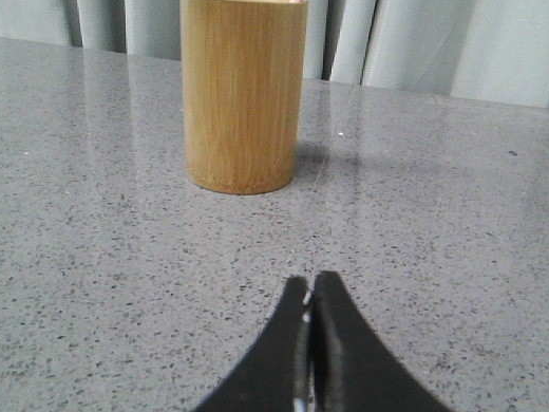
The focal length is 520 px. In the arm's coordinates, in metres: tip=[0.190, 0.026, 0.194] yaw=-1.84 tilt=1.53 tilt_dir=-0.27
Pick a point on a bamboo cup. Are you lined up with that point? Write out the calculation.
Bamboo cup: pixel (243, 89)
Going straight down, the gripper lands: below the picture
Gap right in the picture ≈ -0.046 m
Gap up in the picture ≈ 0.222 m
Picture right, in the arm's axes = (cos(yaw), sin(yaw)) = (cos(-1.84), sin(-1.84)) = (-0.266, -0.964)
Picture up, in the arm's axes = (-sin(yaw), cos(yaw)) = (0.964, -0.266)
Move = gap right × picture right + gap up × picture up = -0.046 × (-0.266, -0.964) + 0.222 × (0.964, -0.266) = (0.226, -0.015) m
New position = tip + move = (0.190, 0.026) + (0.226, -0.015) = (0.416, 0.011) m
Distance to move = √(0.226² + (-0.015)²) = 0.226 m
Lined up (within 0.02 m)? 0.226 ≥ 0.02, so no
